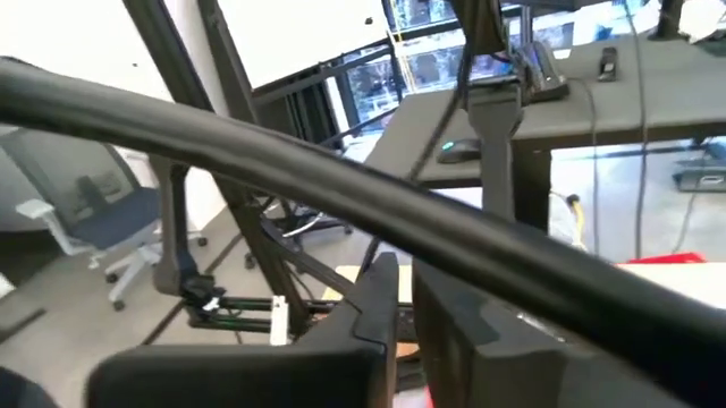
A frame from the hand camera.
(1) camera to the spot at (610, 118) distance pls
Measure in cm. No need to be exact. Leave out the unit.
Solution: 68
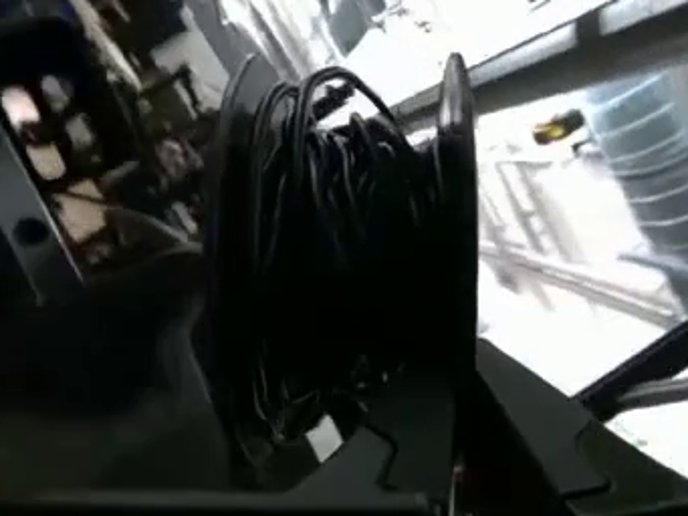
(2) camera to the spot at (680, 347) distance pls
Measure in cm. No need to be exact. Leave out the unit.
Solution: 68
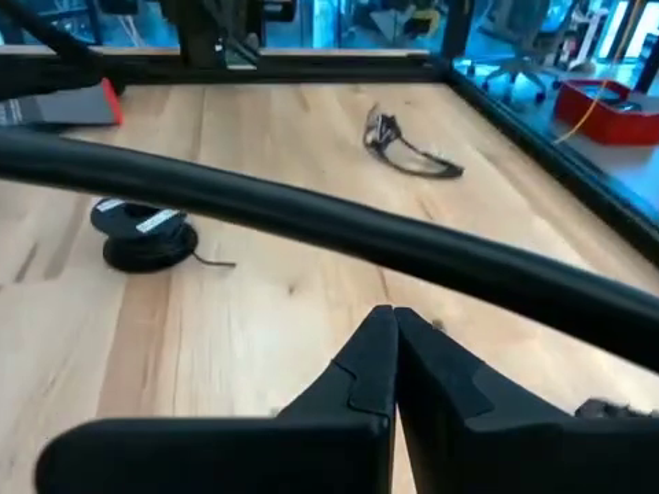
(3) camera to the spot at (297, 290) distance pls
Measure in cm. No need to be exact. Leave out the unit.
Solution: 31
